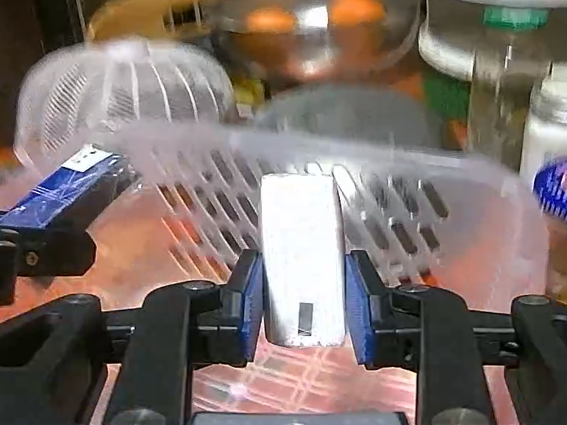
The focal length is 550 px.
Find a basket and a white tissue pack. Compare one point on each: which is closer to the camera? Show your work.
Basket: at (457, 200), depth ≈ 27.2 cm
White tissue pack: at (301, 265), depth ≈ 12.2 cm
Comparison: 12.2 < 27.2
Closer: white tissue pack
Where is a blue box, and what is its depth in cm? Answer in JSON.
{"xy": [74, 184], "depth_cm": 21.8}
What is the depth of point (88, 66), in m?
0.47
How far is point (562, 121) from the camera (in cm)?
37.8
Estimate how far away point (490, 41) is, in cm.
46.2
